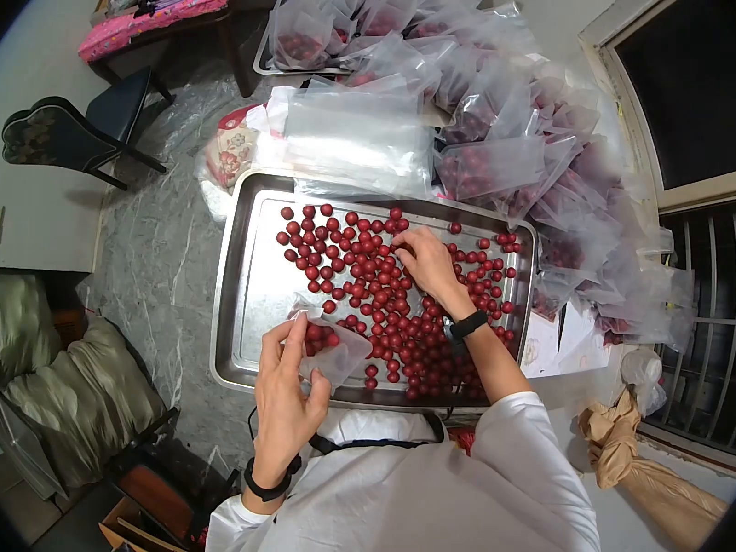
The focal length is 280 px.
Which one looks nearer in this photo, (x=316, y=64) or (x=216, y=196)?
(x=316, y=64)

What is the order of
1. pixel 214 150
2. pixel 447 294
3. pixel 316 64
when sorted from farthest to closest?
pixel 214 150, pixel 316 64, pixel 447 294

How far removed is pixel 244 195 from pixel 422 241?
316 millimetres

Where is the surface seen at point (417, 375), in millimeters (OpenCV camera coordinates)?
(92, 185, 502)

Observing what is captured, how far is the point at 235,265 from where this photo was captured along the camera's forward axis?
1.538 feet

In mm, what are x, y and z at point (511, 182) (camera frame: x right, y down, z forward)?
(250, -162, 431)

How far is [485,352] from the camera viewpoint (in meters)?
0.371

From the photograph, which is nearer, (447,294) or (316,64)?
(447,294)

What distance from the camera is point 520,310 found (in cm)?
52.7

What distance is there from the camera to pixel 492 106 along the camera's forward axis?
0.416 meters

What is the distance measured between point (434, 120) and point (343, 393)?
60.3 centimetres

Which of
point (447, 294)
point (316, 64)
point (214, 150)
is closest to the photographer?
point (447, 294)

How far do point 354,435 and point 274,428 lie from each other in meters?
0.208

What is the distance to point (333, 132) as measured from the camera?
45.8 centimetres

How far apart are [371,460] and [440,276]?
0.276 metres

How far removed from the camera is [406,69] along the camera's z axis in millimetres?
400

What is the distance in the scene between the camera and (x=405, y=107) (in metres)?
0.421

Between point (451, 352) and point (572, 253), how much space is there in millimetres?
291

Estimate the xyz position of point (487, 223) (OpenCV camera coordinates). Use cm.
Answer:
(24.7, -10.7, 54.2)

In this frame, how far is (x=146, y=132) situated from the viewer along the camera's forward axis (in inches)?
44.63

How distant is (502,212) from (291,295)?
1.377 feet

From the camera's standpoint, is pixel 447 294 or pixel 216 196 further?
pixel 216 196

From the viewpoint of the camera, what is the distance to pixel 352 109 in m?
0.427
